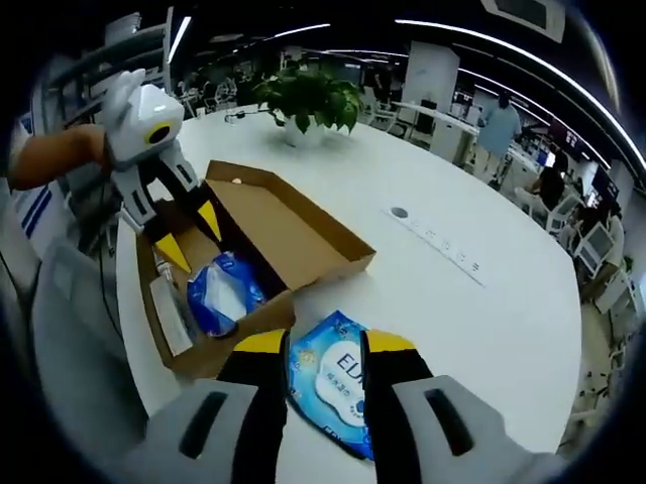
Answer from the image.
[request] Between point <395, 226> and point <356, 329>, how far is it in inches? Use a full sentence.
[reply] Point <356, 329> and point <395, 226> sit about 10.3 inches from each other.
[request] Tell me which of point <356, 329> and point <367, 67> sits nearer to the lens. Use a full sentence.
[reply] Looking at point <356, 329> and point <367, 67>, what sits nearer the lens is point <356, 329>.
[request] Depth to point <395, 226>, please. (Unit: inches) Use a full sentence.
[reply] From the viewpoint of this photo, point <395, 226> is 16.8 inches away.
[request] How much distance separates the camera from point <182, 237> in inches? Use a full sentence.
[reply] From the viewpoint of this photo, point <182, 237> is 13.7 inches away.
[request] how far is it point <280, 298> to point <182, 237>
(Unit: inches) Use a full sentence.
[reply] The vector from point <280, 298> to point <182, 237> has a length of 11.2 inches.
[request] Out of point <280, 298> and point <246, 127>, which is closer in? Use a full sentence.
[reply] For point <280, 298> versus point <246, 127>, closer to the camera is point <280, 298>.
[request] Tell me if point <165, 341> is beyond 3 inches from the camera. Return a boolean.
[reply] true
